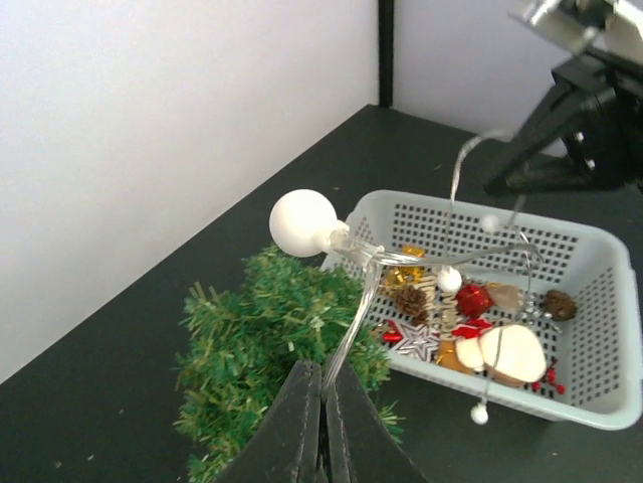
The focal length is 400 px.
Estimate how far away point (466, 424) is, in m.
0.464
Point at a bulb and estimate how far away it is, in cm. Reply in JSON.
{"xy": [478, 412], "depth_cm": 44.7}
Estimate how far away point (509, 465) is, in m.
0.430
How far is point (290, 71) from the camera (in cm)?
75.3
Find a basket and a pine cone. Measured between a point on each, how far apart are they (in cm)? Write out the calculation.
Basket: at (597, 349), depth ~ 44.3 cm
Pine cone: at (559, 304), depth ~ 51.0 cm
Difference in the image plane ~ 4.1 cm
Depth difference = 51.0 - 44.3 = 6.7 cm
Straight-line distance = sqrt(difference in the image plane**2 + depth difference**2) = sqrt(4.1**2 + 6.7**2) = 7.9 cm
